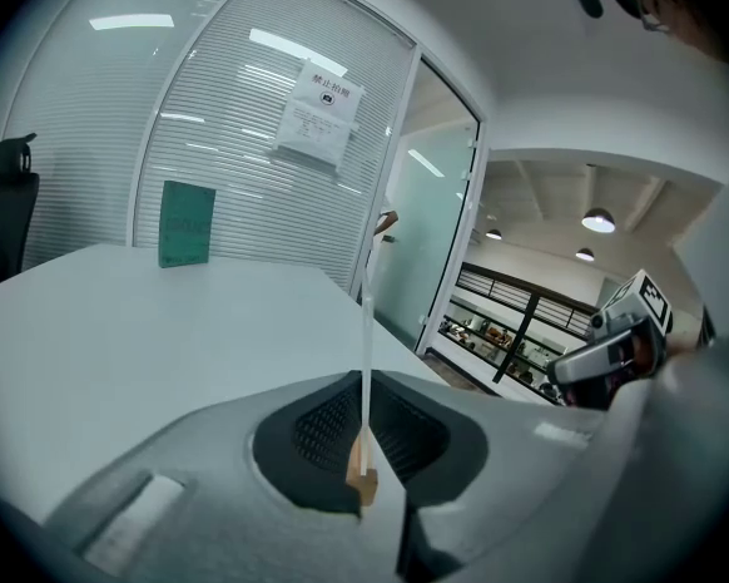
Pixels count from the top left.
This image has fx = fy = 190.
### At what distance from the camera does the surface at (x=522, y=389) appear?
123.9 centimeters

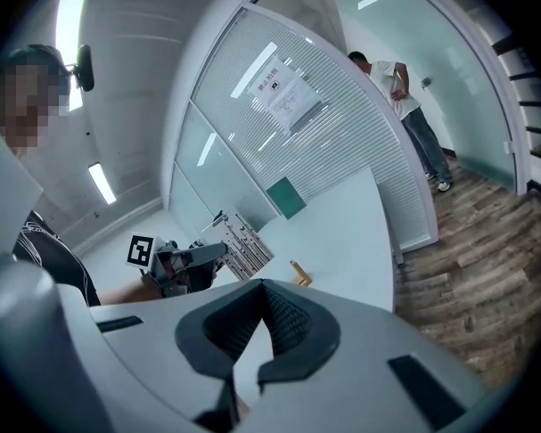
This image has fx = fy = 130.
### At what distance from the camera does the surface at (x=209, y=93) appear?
97.6 centimeters

